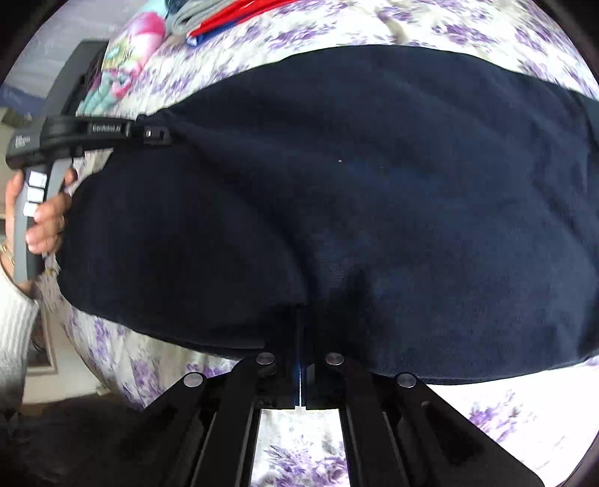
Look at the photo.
What's the depth to the pants at (356, 195)?
Answer: Maybe 11.1 centimeters.
Taking depth into account, what's the distance between pixel (292, 250) and the pants at (356, 195)?
Answer: Approximately 4.3 centimeters.
Tell me: pixel (220, 154) or pixel (364, 178), which is nearer the camera?
Answer: It's pixel (364, 178).
depth from camera for pixel (310, 189)
Answer: Pixel (310, 189) sits about 11.7 centimeters away.
Camera distance of pixel (185, 74)?
Answer: 20.2 centimeters from the camera.
What's the camera depth reading for pixel (405, 211)?
Answer: The camera is 10.5 centimeters from pixel (405, 211).
How far is pixel (405, 211) located from pixel (392, 258)?
Answer: They're about 2.5 centimeters apart.
